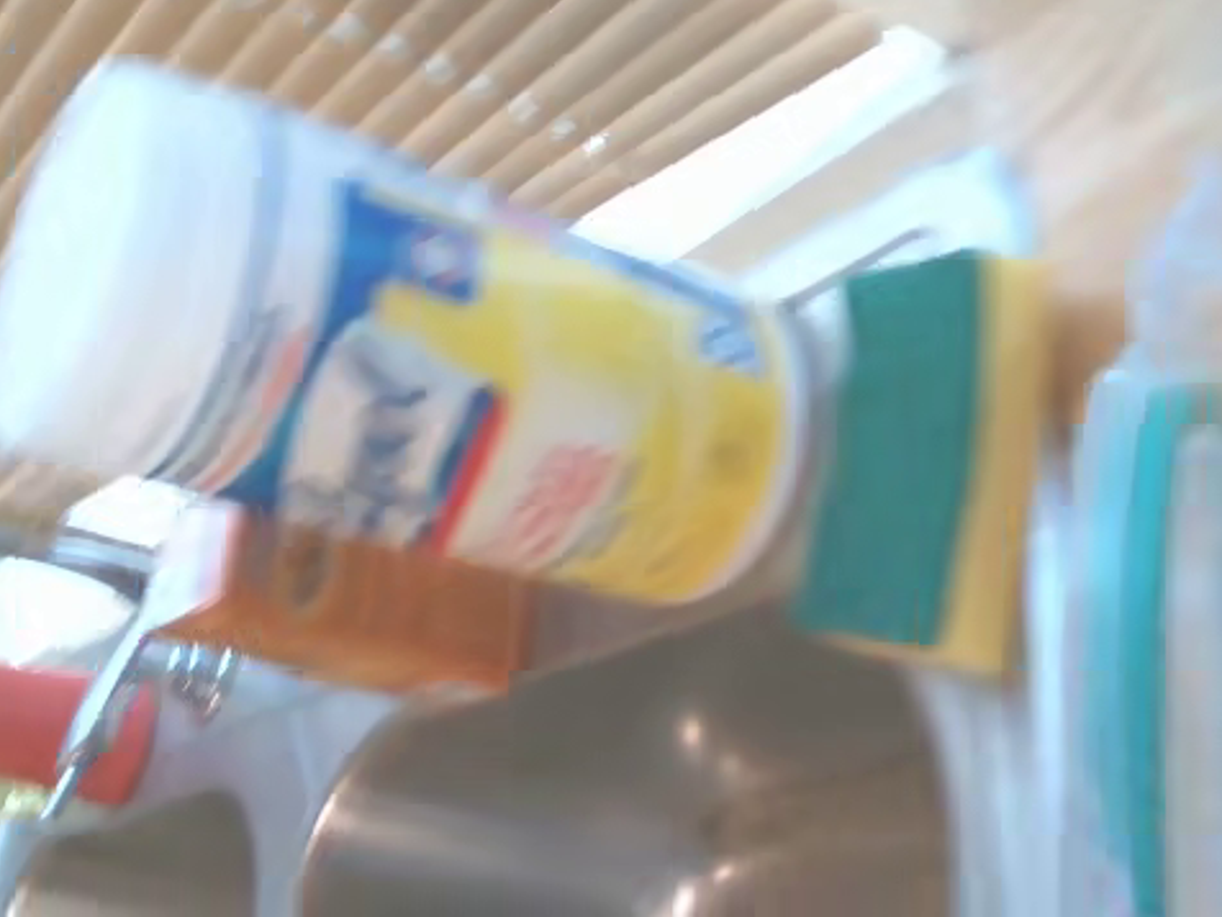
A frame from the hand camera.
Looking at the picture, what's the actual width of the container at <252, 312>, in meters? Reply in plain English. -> The physical width of the container at <252, 312> comes out to 0.099 meters.
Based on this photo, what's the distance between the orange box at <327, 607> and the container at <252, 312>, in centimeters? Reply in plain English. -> The straight-line distance between the orange box at <327, 607> and the container at <252, 312> is 17.4 centimeters.
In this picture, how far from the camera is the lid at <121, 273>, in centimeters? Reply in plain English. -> The lid at <121, 273> appears at a camera distance of 35.6 centimeters.
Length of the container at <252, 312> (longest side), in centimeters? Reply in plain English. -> The physical length of the container at <252, 312> comes to roughly 22.5 centimeters.
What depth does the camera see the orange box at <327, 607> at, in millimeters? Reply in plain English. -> Measured from the camera, the orange box at <327, 607> is 510 millimeters away.
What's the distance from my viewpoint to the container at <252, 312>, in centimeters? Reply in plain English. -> The container at <252, 312> lies at roughly 36.7 centimeters from the camera.
